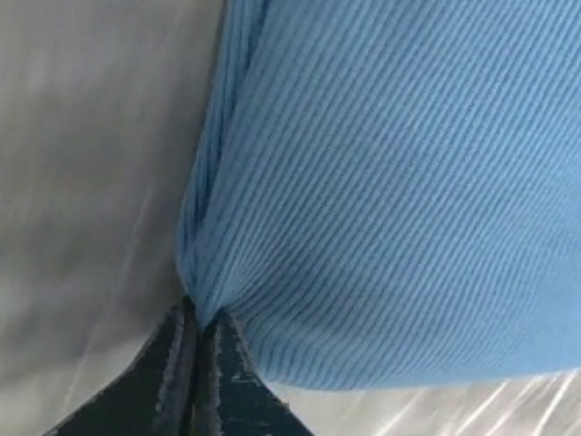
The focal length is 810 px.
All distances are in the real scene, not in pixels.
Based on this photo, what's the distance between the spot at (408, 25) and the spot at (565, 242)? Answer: approximately 7.7 cm
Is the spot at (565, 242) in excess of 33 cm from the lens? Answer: no
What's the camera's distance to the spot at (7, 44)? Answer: approximately 10.9 cm
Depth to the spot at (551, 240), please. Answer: approximately 18.3 cm
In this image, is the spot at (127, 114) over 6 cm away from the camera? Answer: yes
